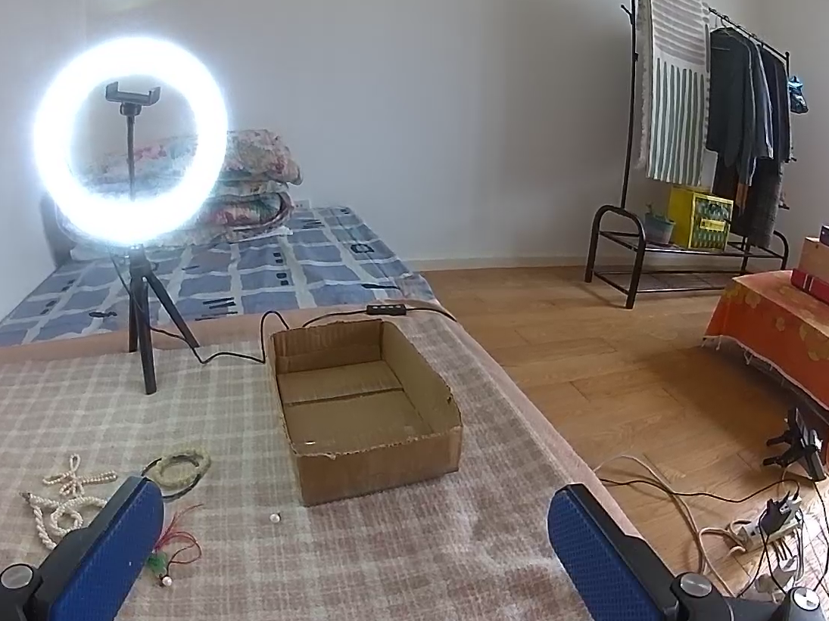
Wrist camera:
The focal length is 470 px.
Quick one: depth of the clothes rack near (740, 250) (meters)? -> roughly 1.934 m
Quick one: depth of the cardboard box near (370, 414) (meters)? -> roughly 0.547 m
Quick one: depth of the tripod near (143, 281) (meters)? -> roughly 0.609 m
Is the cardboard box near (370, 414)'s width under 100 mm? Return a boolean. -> false
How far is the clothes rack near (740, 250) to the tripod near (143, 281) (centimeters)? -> roughly 288.1 cm
